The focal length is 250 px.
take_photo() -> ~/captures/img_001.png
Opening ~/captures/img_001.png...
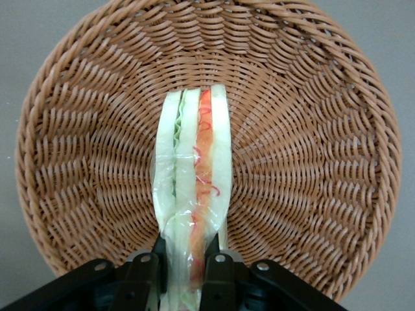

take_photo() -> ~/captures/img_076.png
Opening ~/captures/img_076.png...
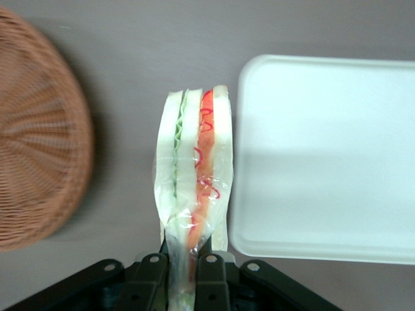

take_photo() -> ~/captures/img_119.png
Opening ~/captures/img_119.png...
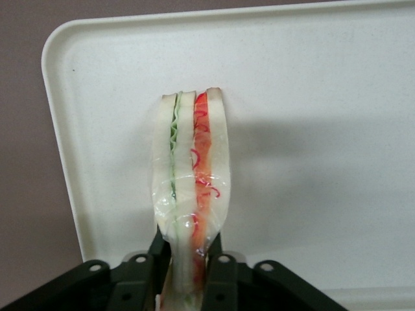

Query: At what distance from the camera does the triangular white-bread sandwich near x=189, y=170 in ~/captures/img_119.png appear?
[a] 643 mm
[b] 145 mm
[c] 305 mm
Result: [b]
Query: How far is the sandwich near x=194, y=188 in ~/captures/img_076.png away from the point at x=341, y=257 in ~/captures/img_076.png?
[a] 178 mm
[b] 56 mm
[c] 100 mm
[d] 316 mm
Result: [d]
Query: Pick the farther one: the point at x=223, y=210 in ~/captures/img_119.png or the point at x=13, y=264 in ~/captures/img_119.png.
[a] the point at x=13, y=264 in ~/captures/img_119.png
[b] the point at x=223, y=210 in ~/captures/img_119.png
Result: [a]
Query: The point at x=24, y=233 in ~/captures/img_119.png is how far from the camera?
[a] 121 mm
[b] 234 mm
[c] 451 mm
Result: [b]
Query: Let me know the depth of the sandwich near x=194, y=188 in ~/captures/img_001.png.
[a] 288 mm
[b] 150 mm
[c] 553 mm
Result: [b]
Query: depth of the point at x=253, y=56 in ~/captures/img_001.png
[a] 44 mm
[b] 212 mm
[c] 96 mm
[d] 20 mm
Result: [b]
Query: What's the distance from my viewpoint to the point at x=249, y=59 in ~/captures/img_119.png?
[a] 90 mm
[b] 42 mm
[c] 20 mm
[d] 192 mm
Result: [d]
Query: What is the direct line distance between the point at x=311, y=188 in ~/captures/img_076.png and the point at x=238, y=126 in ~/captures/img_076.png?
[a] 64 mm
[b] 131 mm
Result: [b]
